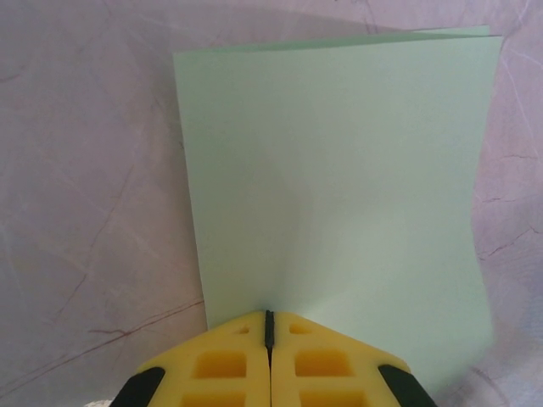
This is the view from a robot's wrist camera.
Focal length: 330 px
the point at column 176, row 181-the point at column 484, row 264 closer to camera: The point at column 176, row 181
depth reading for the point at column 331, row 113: 7.8 centimeters
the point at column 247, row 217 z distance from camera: 7.8 centimeters
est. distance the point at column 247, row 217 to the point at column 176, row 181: 1.9 centimeters
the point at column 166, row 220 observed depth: 7.0 centimeters
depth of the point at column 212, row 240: 7.6 centimeters
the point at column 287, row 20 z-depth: 6.8 centimeters
